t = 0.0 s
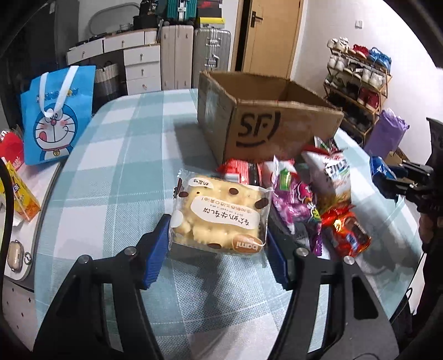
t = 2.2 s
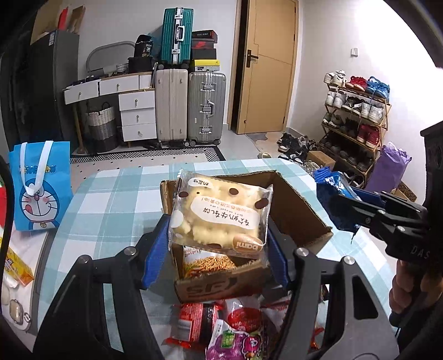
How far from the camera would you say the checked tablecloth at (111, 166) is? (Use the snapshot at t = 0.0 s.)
29.3 cm

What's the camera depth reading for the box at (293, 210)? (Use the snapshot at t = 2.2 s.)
32.3 cm

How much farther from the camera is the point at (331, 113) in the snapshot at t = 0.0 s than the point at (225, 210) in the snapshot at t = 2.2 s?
15.5 cm

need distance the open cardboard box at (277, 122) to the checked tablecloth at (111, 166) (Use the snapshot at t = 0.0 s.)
31.5 cm

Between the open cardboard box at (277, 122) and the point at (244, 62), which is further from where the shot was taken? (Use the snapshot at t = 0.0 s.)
The point at (244, 62)

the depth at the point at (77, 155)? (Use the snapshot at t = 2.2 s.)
189.3 cm

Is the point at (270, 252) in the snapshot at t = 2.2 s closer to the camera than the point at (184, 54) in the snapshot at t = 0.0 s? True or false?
True

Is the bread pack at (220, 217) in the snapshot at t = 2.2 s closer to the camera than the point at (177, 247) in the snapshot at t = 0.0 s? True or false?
True

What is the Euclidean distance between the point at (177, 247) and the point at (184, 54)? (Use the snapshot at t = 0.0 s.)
217.1 cm

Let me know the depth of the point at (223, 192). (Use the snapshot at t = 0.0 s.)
11.7 cm

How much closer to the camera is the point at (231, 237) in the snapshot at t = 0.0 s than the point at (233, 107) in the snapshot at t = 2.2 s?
254.7 cm

